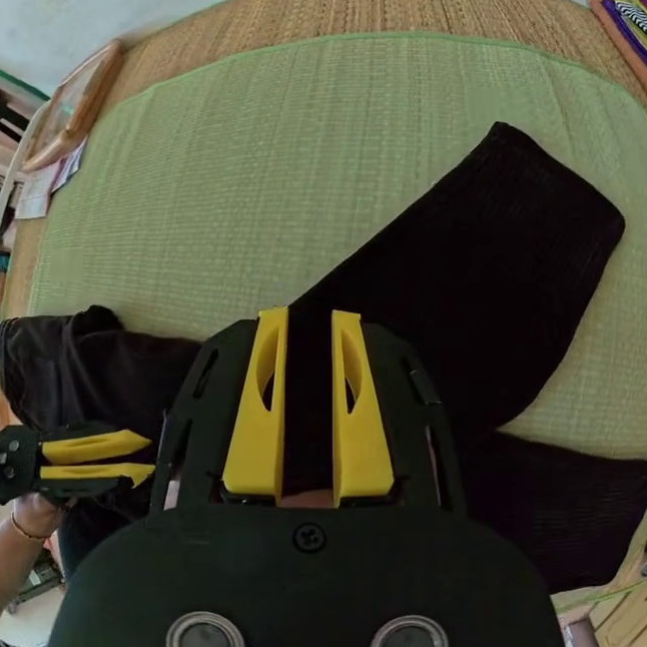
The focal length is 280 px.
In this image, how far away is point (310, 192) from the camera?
0.294 metres

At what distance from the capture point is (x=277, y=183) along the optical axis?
0.306 metres

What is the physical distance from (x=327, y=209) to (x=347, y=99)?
16.1cm

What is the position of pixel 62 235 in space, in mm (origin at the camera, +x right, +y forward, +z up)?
(-593, 448, 202)

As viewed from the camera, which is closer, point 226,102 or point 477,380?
point 477,380

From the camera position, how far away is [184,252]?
13.29 inches

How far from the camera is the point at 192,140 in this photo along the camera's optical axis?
13.81 inches

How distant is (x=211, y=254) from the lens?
0.325 metres

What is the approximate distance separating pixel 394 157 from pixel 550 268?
0.195m

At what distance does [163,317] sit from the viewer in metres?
0.341

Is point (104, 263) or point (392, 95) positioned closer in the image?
point (392, 95)

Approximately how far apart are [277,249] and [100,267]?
35.4 centimetres

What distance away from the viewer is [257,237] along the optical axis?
0.309 m

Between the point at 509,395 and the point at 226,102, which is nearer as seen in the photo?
the point at 509,395

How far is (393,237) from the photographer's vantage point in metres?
0.251

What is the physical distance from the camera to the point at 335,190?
0.287m

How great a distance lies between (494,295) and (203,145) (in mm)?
422

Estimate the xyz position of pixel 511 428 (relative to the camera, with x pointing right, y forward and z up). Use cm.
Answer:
(18.0, 22.4, -9.8)

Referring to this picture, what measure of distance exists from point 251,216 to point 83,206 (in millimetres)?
457

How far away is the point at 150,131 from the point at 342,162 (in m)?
0.392

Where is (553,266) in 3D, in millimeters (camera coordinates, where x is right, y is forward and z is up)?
(217, 211, 52)
